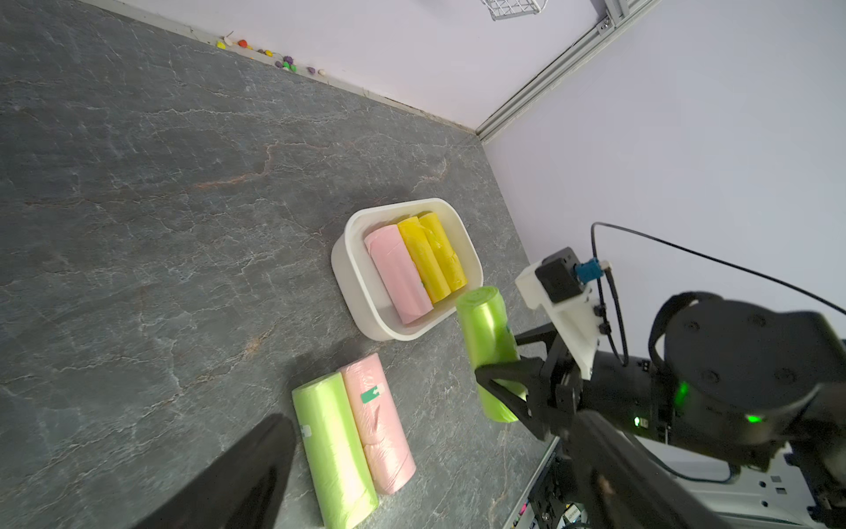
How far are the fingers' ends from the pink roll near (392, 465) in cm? 26.6
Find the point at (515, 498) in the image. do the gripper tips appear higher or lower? Higher
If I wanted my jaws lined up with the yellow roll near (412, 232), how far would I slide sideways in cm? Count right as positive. -1.9
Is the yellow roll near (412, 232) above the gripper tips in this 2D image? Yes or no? Yes
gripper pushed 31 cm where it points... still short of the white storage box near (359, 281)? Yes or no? No
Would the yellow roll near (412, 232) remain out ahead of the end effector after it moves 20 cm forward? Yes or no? Yes
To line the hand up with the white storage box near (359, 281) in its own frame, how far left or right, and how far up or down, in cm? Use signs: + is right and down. [-7.8, 9.2]
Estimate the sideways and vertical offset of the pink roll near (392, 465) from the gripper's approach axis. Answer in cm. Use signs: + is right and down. [-3.5, 23.2]
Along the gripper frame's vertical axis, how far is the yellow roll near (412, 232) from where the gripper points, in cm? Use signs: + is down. 7.4
